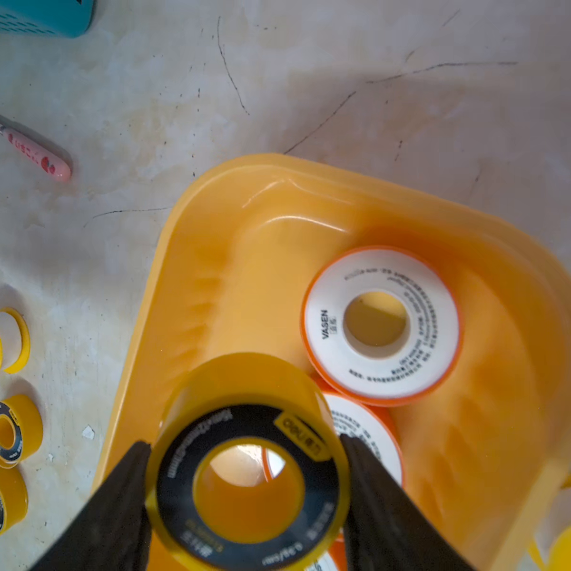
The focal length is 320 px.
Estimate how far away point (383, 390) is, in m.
0.157
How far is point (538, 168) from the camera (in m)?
0.149
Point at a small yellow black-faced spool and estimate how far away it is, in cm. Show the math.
Position in the image: (248, 399)
Edges: (149, 461), (346, 461)
Size in pixels = 346 - 149 = 197 px
Actual size: about 5.0 cm
Depth = focal length * actual size / size in pixels = 320 * 5.0 / 197 = 8.1 cm
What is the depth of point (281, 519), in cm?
8.5
